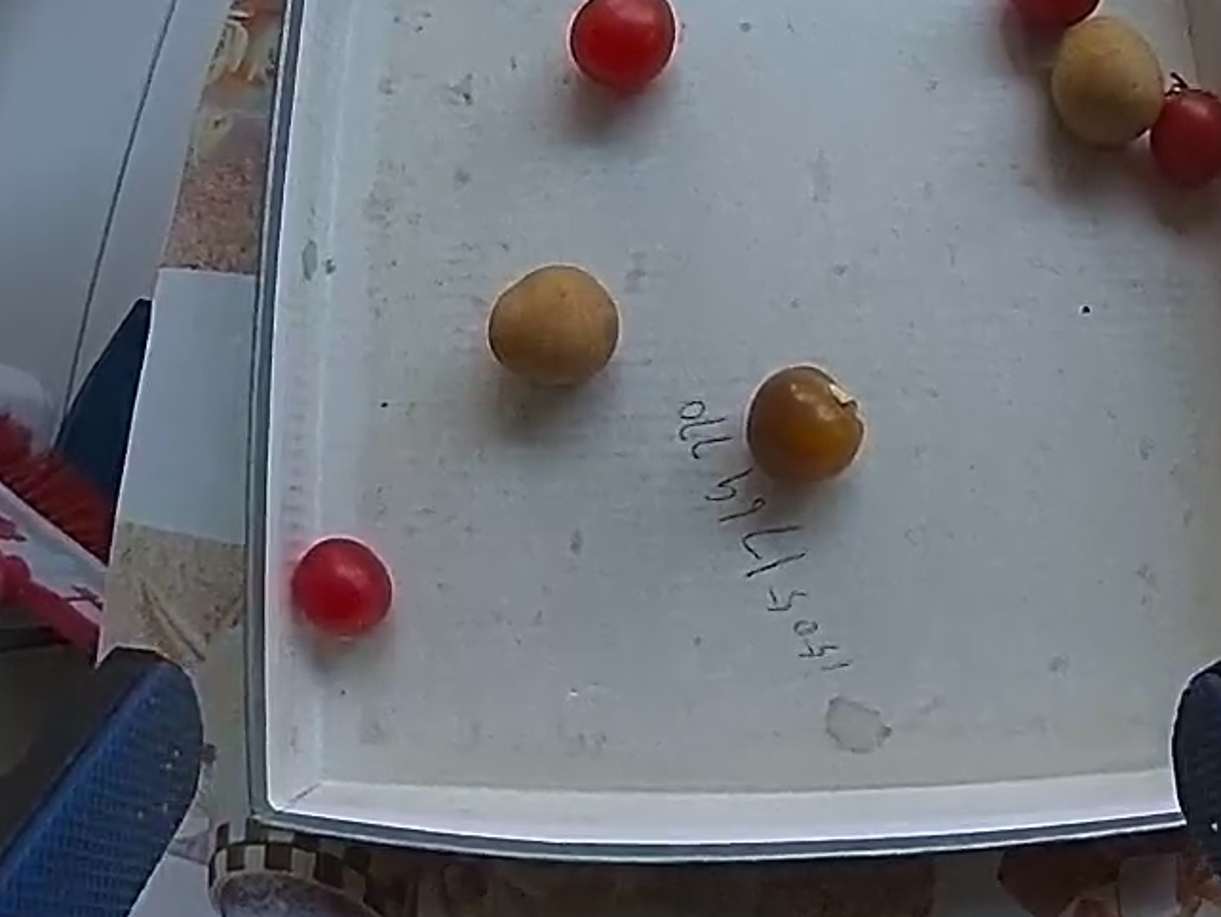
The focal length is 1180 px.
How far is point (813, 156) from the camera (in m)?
0.254
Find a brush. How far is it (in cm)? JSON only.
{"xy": [16, 527], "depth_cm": 61.7}
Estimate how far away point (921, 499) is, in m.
0.238
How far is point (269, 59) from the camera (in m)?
0.275
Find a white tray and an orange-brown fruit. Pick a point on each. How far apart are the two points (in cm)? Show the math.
White tray: pixel (786, 737), depth ≈ 23.0 cm
Orange-brown fruit: pixel (805, 423), depth ≈ 22.4 cm
Gap in the image plane ≈ 6.6 cm
Depth gap = 23.0 − 22.4 = 0.6 cm
Straight-line distance = √(gap in the image plane² + depth gap²) = √(6.6² + 0.6²) = 6.6 cm
